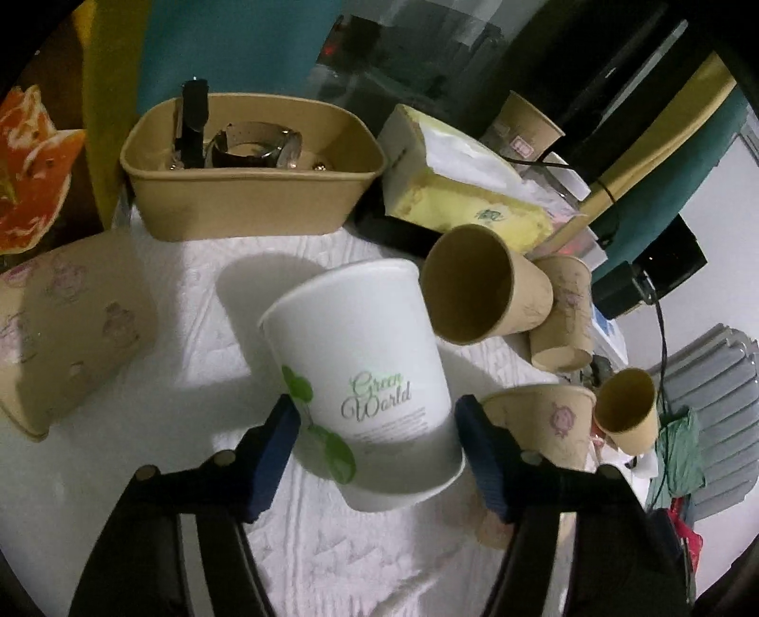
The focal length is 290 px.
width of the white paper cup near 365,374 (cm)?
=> 5.5 cm
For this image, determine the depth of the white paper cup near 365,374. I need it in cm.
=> 8.9 cm
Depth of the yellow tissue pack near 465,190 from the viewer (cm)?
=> 15.7 cm
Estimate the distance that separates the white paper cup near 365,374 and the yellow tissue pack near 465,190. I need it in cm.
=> 13.1 cm
